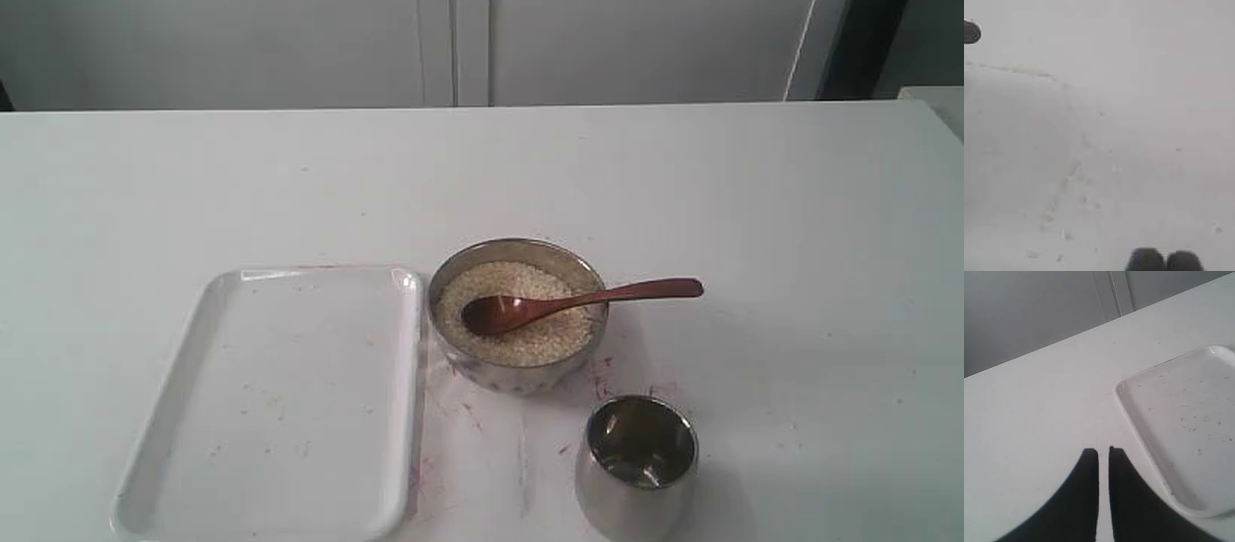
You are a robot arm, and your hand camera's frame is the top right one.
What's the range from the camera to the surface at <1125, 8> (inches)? 21.9 inches.
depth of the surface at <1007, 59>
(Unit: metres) 0.465 metres.
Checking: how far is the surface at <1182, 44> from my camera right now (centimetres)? 51.4 centimetres.
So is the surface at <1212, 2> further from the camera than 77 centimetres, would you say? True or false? False.
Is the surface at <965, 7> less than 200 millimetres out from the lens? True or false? False.
